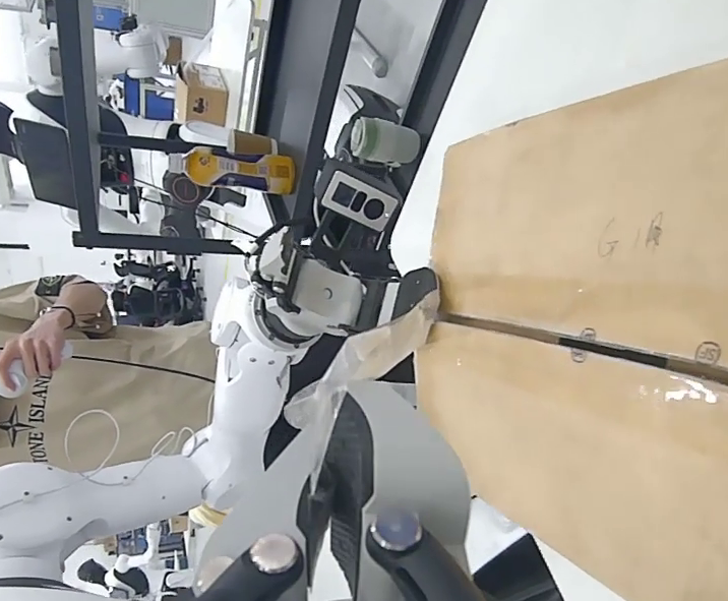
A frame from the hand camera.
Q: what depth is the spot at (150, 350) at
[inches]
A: Approx. 38.9 in
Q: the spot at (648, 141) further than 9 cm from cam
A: Yes
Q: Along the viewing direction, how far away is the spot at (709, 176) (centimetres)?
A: Approx. 20.4 cm
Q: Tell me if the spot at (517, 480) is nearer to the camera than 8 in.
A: No
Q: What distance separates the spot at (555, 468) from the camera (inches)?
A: Approx. 10.6 in
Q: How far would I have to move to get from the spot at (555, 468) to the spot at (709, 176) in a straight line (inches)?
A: Approx. 6.4 in
